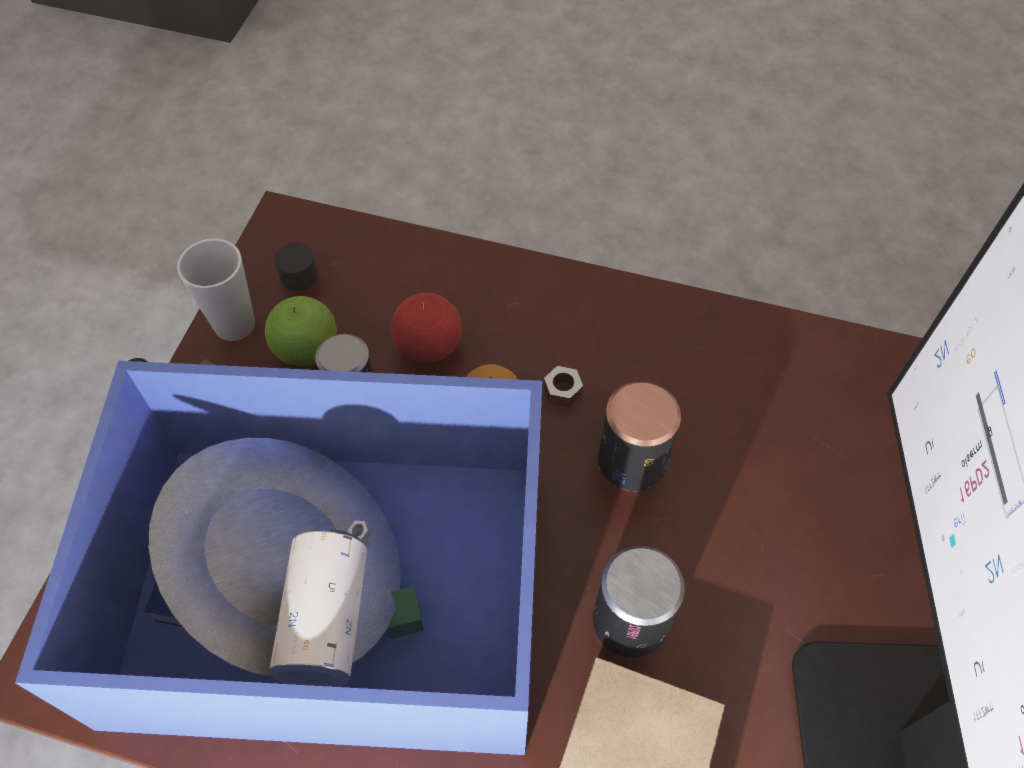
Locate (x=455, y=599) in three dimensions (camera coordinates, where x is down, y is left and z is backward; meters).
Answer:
(0.215, 0.056, -0.957)

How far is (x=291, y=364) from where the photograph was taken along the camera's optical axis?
1079mm

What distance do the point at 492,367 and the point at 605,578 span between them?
0.281m

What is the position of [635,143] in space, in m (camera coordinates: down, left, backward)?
(-0.548, -0.281, -2.189)

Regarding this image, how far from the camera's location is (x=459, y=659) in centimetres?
92.6

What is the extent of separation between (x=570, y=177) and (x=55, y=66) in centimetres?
128.1

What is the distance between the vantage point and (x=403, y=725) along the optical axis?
804 mm

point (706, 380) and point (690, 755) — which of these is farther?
point (706, 380)

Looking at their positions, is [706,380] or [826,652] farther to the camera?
[706,380]

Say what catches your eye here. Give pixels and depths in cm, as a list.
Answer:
- nut (565, 377): 108.6 cm
- cube (405, 613): 91.4 cm

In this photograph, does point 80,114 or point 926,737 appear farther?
point 80,114

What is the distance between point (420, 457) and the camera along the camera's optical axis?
3.346ft

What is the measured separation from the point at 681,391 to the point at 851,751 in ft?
1.337

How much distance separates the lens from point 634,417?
3.100 feet

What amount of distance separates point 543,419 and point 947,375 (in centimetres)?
43.1

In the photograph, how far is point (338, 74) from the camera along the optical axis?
2.305m

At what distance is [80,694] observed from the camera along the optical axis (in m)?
0.770

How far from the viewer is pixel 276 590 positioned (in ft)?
2.854
